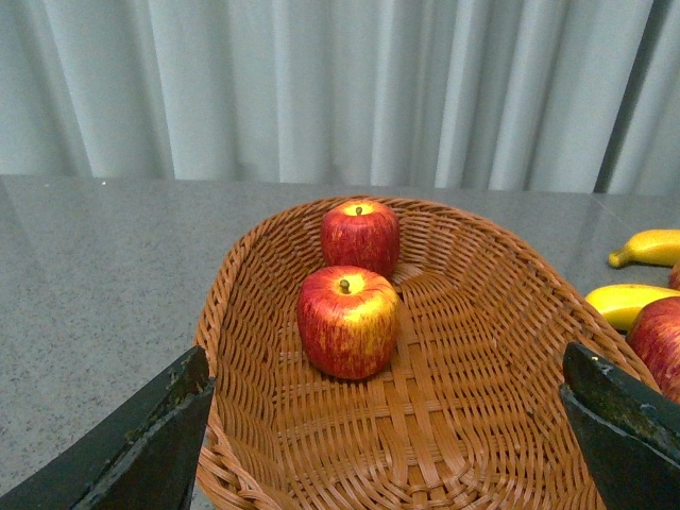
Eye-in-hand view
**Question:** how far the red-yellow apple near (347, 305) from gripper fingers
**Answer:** 157 mm, roughly.

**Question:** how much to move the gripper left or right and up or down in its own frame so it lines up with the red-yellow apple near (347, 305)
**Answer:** Go 4 mm to the left and 83 mm down.

